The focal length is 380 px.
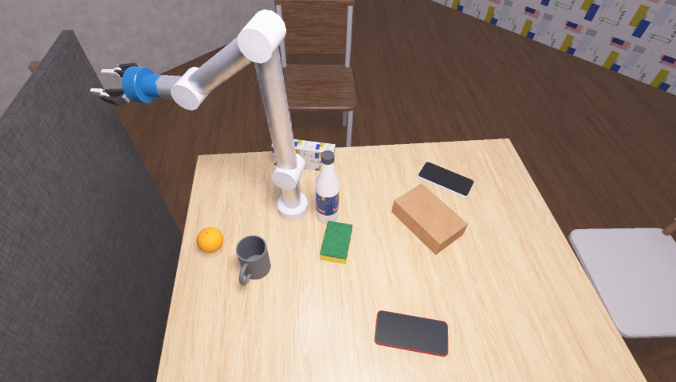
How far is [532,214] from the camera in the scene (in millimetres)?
1050

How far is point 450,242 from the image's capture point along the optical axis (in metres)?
0.971

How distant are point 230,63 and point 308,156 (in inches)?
16.99

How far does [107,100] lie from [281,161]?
1.307 feet

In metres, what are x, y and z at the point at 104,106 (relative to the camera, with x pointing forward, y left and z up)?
(0.966, 0.594, 0.216)

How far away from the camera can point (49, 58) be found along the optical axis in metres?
0.776

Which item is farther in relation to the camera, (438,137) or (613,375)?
(438,137)

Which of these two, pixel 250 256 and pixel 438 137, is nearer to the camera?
pixel 250 256

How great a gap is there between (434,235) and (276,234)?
1.320ft

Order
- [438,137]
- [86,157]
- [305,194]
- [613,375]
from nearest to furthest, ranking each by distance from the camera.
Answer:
[613,375] < [86,157] < [305,194] < [438,137]

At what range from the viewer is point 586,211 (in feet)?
7.270

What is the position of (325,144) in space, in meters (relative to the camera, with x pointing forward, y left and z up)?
(1.091, 0.035, 0.134)

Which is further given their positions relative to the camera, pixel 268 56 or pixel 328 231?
pixel 328 231

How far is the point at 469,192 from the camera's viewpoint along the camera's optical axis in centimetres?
108.4

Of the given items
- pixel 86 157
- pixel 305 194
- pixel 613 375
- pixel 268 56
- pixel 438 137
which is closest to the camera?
pixel 268 56

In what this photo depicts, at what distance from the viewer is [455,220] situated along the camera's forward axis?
0.967 meters

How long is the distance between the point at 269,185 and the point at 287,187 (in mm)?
193

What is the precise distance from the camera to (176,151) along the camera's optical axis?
2.445 metres

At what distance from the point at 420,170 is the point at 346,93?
1120 mm

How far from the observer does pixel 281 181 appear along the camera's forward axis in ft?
2.962

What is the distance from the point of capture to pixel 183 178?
2.300 meters

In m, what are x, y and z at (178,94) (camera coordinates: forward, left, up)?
(0.792, 0.331, 0.202)

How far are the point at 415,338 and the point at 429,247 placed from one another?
0.782ft
